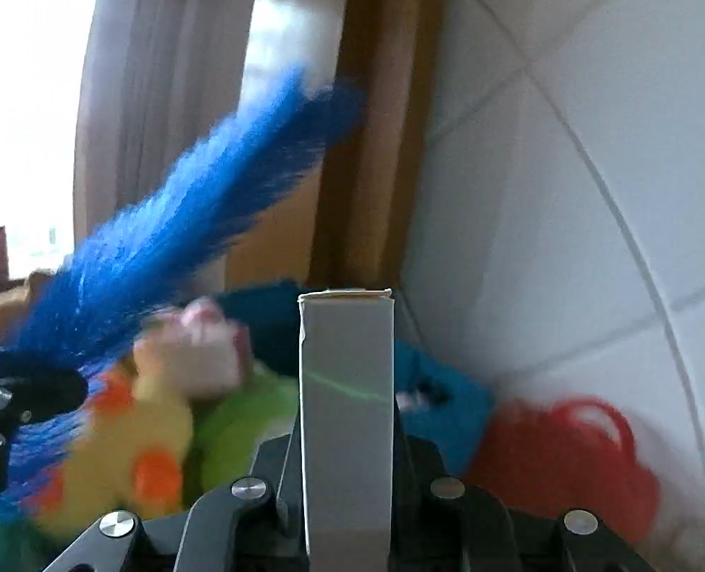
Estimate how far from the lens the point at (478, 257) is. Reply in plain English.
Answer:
Around 26.6 inches.
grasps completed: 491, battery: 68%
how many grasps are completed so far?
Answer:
491 grasps are completed.
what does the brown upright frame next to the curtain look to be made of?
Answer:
It looks like it's made of wood.
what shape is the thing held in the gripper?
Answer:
It's a tall, narrow rectangular box.
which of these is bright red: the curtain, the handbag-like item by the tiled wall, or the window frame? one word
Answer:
Handbag
